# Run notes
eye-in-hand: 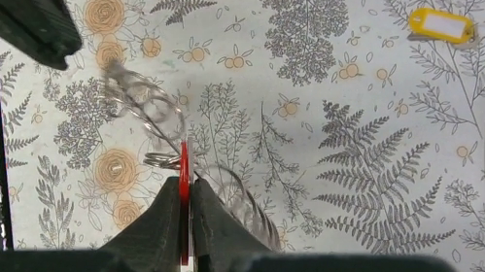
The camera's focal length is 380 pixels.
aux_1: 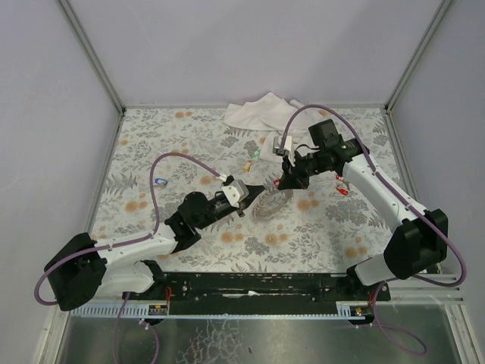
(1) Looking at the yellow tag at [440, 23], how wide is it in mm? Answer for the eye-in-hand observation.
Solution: ~23 mm.
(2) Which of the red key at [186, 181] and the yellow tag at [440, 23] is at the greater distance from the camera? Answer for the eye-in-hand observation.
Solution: The yellow tag.
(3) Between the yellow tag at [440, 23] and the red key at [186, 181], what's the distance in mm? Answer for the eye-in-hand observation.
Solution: ~295 mm.
